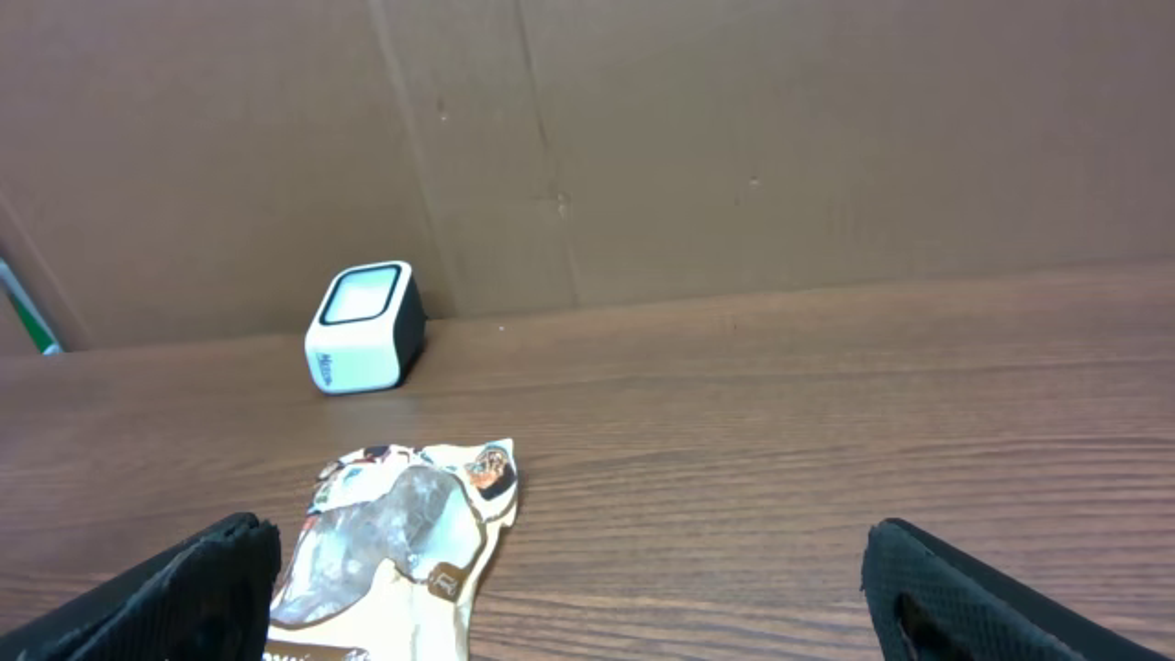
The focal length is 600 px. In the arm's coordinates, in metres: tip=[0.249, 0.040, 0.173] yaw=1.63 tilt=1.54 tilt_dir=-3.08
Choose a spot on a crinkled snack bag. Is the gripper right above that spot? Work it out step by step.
Crinkled snack bag: pixel (414, 507)
Where the gripper would land: below the picture
Error right in the picture ≈ -0.131 m
Error up in the picture ≈ 0.201 m
Picture right, in the arm's axes = (cos(yaw), sin(yaw)) = (cos(1.63), sin(1.63)) = (-0.059, 0.998)
Picture up, in the arm's axes = (-sin(yaw), cos(yaw)) = (-0.998, -0.059)
Move = error right × picture right + error up × picture up = -0.131 × (-0.059, 0.998) + 0.201 × (-0.998, -0.059) = (-0.193, -0.143) m
Target = tip + move = (0.249, 0.040) + (-0.193, -0.143) = (0.056, -0.103) m
Length of the move = √((-0.193)² + (-0.143)²) = 0.240 m
Lined up (within 0.02 m)? 0.240 ≥ 0.02, so no
